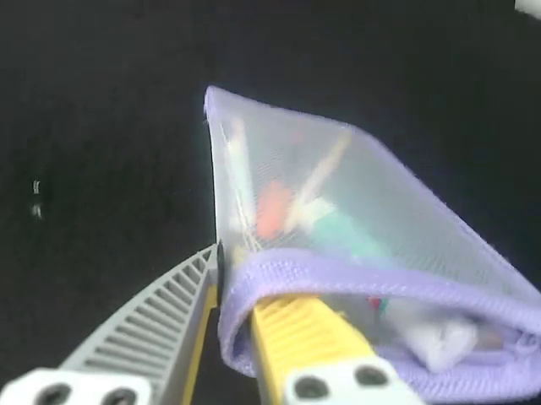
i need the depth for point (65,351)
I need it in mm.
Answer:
262 mm
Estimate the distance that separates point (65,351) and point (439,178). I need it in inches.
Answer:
12.0 in
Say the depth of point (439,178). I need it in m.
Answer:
0.309 m
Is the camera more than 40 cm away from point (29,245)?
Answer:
No
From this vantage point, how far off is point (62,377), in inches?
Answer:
2.8 in
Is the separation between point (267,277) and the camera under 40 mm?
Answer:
No
